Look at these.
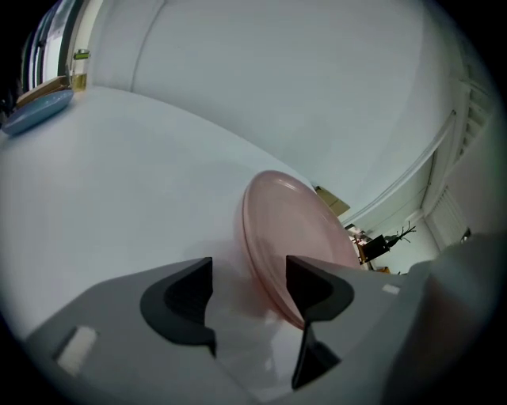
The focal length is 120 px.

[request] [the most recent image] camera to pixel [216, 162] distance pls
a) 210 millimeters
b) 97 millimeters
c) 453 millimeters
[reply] a) 210 millimeters
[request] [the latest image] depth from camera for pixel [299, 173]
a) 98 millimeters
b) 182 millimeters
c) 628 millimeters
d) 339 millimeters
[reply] c) 628 millimeters
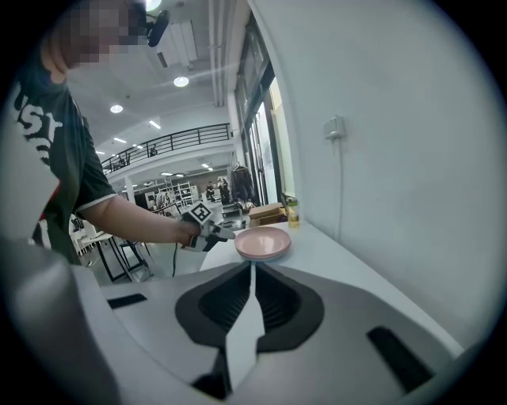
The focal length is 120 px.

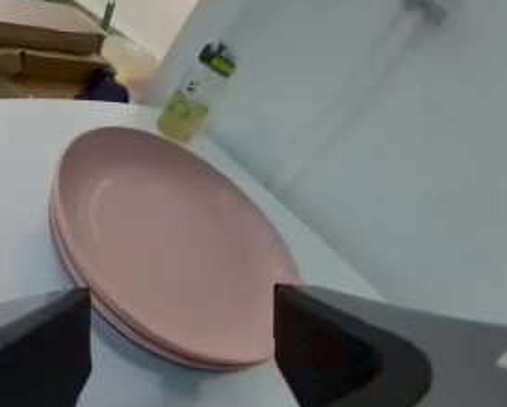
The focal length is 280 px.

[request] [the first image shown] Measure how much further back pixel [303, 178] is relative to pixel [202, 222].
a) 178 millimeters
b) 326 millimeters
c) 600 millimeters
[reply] b) 326 millimeters
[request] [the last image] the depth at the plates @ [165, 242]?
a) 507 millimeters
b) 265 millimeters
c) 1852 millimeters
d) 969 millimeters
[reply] b) 265 millimeters
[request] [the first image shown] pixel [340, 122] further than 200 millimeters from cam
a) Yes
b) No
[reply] a) Yes
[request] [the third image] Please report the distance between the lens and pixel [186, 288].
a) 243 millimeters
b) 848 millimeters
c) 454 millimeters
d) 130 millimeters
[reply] a) 243 millimeters
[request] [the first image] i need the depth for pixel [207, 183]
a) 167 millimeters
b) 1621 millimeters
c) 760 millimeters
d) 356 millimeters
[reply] a) 167 millimeters
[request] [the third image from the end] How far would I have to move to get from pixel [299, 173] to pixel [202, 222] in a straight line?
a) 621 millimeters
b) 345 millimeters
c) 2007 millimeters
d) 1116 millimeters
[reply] a) 621 millimeters
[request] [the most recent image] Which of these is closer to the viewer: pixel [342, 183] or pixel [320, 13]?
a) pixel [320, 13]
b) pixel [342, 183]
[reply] a) pixel [320, 13]
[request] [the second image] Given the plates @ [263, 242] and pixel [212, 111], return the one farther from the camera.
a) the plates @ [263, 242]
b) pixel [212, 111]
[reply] b) pixel [212, 111]
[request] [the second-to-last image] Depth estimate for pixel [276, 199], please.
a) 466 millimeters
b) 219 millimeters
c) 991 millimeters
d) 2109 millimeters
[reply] d) 2109 millimeters
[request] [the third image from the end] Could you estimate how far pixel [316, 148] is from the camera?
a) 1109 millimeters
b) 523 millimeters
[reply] b) 523 millimeters
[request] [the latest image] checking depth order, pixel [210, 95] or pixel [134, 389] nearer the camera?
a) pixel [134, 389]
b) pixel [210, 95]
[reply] a) pixel [134, 389]
